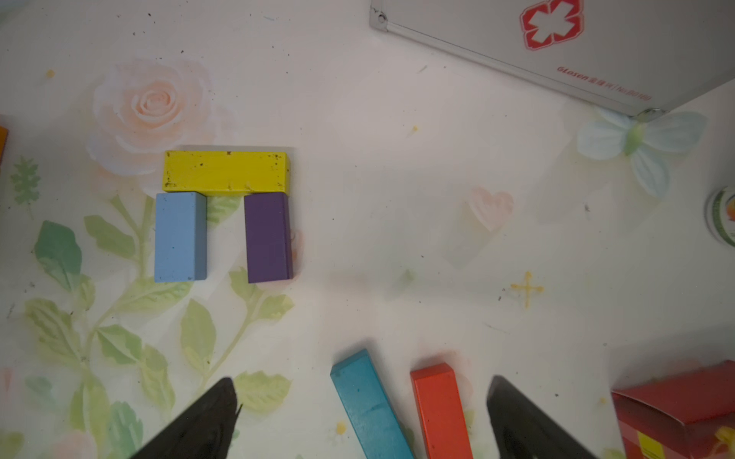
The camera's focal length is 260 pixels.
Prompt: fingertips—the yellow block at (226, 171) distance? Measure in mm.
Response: Around 166mm, I'd say.

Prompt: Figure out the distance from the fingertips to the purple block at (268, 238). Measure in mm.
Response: Roughly 123mm.

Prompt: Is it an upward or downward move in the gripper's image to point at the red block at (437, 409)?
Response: Down, in the image.

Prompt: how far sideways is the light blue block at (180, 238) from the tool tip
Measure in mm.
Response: 129mm to the left or so.

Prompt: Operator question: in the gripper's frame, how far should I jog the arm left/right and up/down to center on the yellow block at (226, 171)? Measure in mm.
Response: It's 100mm to the left and 44mm up in the gripper's frame.

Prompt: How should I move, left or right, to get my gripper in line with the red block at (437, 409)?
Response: I'm going with right.

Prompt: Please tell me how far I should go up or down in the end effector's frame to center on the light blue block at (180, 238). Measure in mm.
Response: Go 6mm up.

